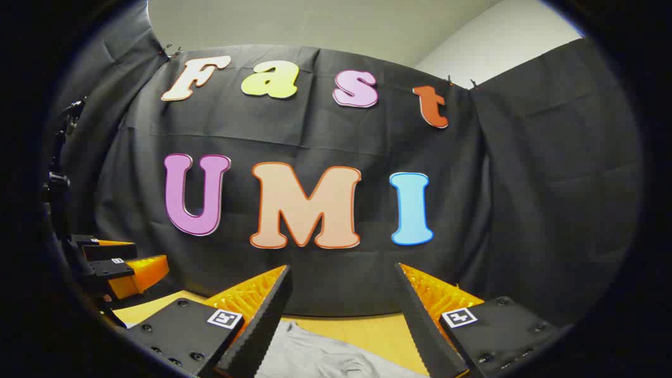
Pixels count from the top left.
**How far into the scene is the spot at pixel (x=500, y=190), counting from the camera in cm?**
Roughly 77.7 cm from the viewpoint.

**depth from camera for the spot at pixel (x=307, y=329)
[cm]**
52.0 cm or so.

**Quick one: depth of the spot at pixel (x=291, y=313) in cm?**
It's 59.9 cm away.

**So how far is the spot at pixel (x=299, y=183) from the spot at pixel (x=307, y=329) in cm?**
Roughly 57.5 cm.

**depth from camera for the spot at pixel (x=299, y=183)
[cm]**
Roughly 66.8 cm.

